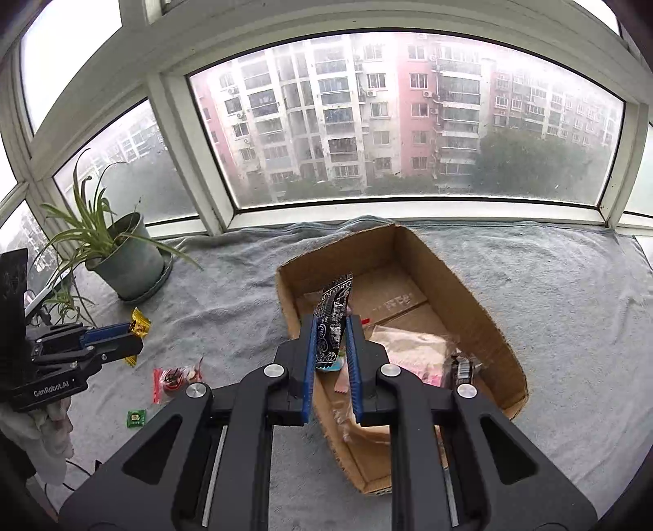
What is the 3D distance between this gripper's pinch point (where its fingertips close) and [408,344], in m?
0.124

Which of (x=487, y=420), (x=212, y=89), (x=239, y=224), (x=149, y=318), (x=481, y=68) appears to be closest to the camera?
(x=487, y=420)

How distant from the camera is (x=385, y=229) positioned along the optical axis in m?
0.307

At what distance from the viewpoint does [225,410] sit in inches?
2.48

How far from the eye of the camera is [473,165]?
346 mm

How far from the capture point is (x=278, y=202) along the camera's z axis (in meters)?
0.449

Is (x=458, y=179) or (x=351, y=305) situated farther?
(x=458, y=179)

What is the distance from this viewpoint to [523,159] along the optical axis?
31.3 centimetres

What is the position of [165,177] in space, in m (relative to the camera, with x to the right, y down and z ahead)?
(-0.331, -0.165, 0.420)

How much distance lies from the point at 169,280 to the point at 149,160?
0.251 meters

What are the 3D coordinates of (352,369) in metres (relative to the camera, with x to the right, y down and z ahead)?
(0.009, 0.040, 0.083)

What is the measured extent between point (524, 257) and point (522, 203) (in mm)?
134

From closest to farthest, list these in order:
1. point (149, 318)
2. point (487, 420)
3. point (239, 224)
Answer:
point (487, 420) < point (149, 318) < point (239, 224)

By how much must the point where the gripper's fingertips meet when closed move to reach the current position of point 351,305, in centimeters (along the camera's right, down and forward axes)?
(2.7, 2.1, 17.1)

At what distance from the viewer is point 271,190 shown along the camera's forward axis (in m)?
0.431

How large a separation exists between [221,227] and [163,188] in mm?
174

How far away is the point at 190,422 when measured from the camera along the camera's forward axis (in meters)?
0.049

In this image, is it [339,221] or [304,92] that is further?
[339,221]

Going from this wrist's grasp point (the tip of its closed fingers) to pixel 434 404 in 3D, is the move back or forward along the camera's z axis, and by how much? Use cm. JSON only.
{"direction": "back", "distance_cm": 6.4}

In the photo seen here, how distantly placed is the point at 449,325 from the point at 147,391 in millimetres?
398

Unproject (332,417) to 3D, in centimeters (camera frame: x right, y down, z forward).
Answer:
(0.4, 14.2, 19.3)

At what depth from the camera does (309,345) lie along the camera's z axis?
94mm

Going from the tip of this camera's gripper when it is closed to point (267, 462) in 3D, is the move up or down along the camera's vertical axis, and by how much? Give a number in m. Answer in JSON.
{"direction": "down", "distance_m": 0.017}

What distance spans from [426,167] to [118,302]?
2.067ft

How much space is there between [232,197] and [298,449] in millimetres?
422

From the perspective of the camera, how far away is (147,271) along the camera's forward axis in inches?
14.30
